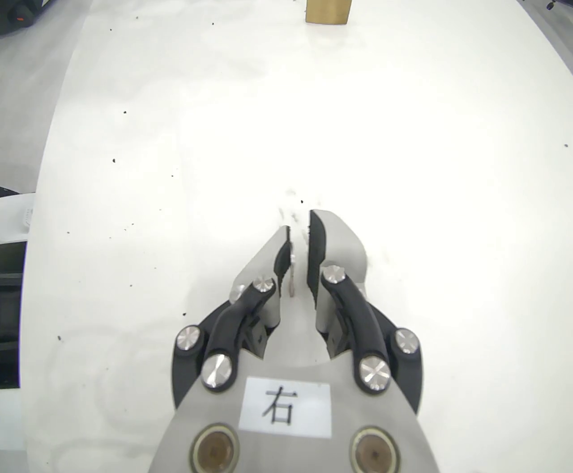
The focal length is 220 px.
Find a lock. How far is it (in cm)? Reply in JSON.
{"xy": [327, 11], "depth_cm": 20.0}
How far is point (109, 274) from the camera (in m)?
0.137
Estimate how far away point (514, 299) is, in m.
0.139
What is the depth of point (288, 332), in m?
0.129
